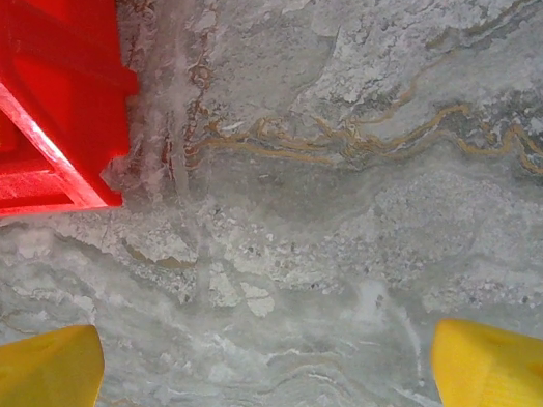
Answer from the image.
Query: how about the spot at x=515, y=165, is it farther than 0.3 m from the camera
Result: no
Query: What distance separates the spot at x=359, y=160 from the camera? Give it in metres.
Result: approximately 0.162 m
Query: Compared with the spot at x=480, y=264, is the spot at x=153, y=112 farther from the camera?
Result: yes
Query: What's the distance from my viewpoint to the spot at x=294, y=67? Give it in metres.
Result: approximately 0.168 m
